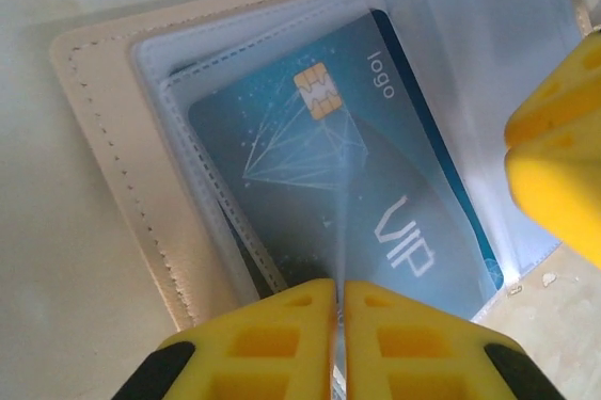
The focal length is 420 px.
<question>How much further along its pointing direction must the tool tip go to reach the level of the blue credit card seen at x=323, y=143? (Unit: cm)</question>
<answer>approx. 1.9cm</answer>
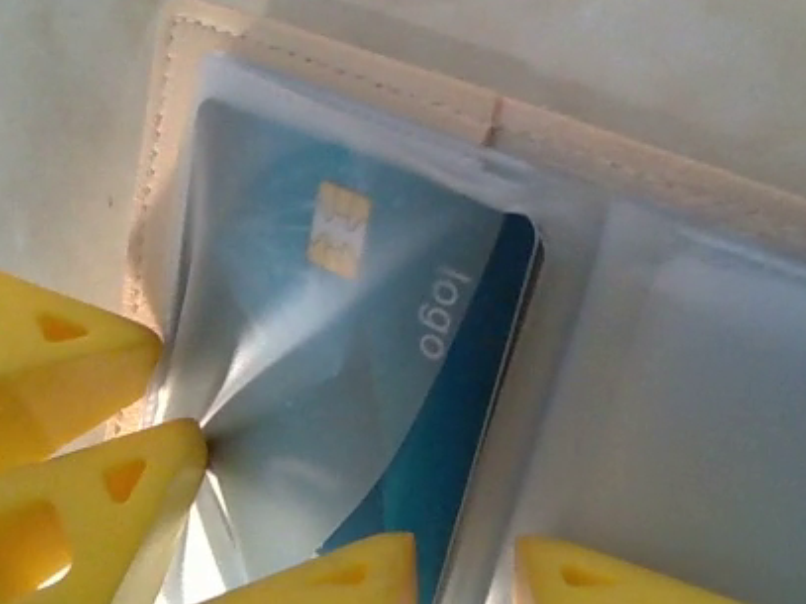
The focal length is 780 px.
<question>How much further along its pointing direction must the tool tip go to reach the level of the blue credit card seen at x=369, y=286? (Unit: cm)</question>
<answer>approx. 2.1cm</answer>
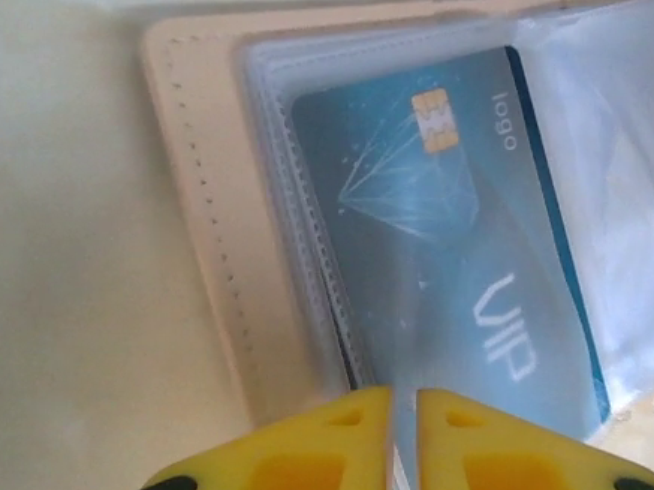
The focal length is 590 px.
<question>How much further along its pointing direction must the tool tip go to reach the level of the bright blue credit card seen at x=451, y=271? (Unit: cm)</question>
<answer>approx. 2.7cm</answer>
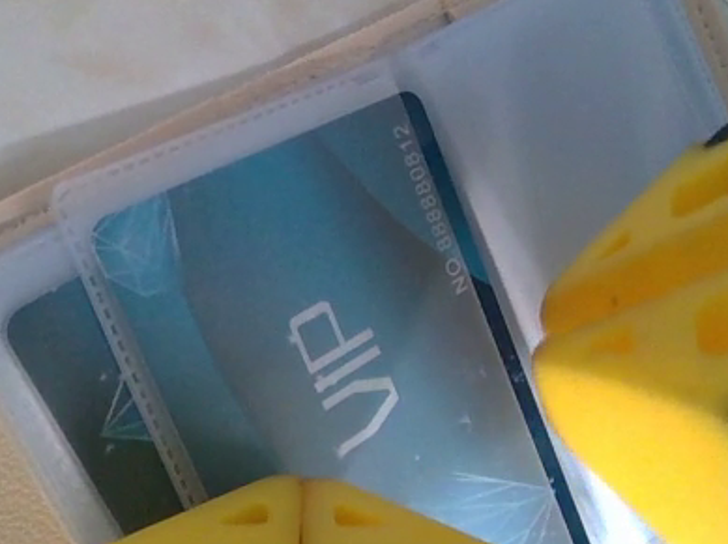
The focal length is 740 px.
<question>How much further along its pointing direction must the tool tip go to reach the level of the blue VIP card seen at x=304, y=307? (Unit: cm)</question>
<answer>approx. 1.8cm</answer>
